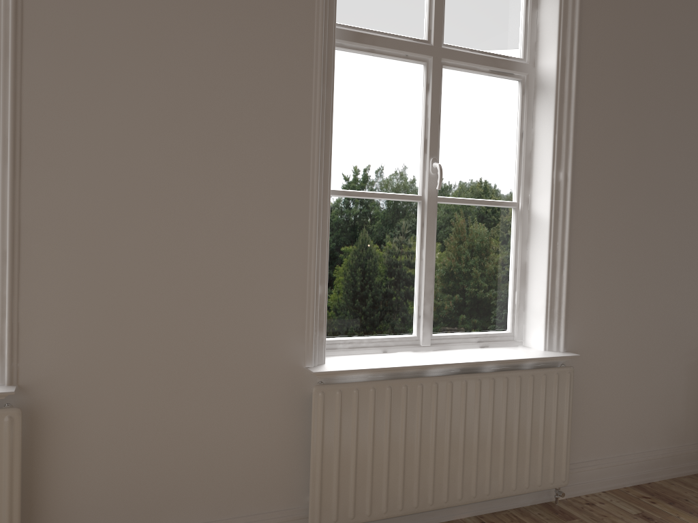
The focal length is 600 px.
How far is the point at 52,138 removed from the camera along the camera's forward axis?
1839 millimetres

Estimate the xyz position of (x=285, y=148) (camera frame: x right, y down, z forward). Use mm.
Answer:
(-223, -402, 2140)

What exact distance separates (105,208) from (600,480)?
2.46 metres

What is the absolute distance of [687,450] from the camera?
3.07m

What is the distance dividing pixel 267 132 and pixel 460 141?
0.97 m

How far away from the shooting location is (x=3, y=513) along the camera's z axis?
176 centimetres

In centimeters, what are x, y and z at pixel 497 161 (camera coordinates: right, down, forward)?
(68, -46, 277)

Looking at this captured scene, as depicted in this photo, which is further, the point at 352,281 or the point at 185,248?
the point at 352,281

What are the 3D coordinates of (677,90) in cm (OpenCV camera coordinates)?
(160, -83, 293)

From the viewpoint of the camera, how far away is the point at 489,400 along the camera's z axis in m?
2.46

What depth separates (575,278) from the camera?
2.72m

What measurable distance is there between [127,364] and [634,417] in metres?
2.34

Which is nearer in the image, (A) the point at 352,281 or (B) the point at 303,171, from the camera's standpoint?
(B) the point at 303,171

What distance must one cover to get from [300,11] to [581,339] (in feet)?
6.09

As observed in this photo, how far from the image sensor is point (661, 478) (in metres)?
2.98

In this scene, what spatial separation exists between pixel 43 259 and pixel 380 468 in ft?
4.52

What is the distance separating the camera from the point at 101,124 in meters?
1.89

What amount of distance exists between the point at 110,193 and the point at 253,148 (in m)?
0.49

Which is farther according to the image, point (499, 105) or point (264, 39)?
point (499, 105)

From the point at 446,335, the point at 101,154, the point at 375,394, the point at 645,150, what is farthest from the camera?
the point at 645,150

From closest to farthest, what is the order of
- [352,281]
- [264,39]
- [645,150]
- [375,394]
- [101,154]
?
[101,154] < [264,39] < [375,394] < [352,281] < [645,150]

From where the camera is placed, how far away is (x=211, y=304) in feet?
6.76

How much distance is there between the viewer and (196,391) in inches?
80.8
